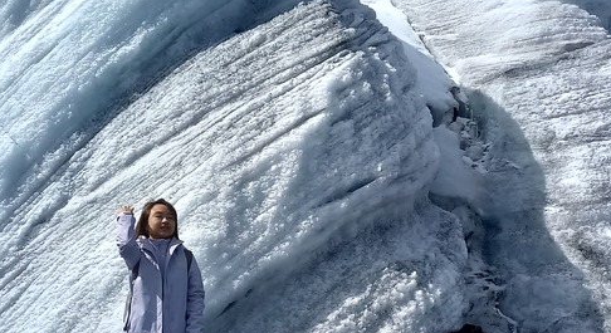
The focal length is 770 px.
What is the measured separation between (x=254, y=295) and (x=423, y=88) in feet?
11.8

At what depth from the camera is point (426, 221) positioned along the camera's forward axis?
7.48 m

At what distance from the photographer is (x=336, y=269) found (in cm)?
686

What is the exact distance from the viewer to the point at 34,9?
8432 millimetres

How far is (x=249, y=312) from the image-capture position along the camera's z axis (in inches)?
266

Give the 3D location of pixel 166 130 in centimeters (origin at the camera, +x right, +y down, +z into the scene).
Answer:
(-132, -34, 735)

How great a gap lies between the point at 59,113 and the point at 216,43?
1731 mm

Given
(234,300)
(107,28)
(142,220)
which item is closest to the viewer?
(142,220)

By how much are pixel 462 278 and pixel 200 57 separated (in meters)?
3.40

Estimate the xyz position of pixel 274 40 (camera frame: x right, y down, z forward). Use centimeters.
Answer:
(-31, -126, 776)

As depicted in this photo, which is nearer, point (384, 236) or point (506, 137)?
point (384, 236)

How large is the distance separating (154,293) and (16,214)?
8.78ft

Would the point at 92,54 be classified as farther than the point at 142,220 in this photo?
Yes

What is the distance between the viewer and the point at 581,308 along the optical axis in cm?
748

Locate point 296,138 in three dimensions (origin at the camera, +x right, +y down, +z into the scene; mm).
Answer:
(-84, -246, 6887)

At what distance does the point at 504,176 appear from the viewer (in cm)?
860

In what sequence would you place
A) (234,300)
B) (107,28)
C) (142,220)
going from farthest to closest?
(107,28) → (234,300) → (142,220)

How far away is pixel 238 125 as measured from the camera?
7.14m

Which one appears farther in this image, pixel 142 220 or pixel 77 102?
pixel 77 102

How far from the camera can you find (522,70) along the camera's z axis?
920 centimetres

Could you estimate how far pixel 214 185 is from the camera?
22.4 feet

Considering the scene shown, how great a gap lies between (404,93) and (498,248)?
2007 mm

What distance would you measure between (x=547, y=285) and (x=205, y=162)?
364cm
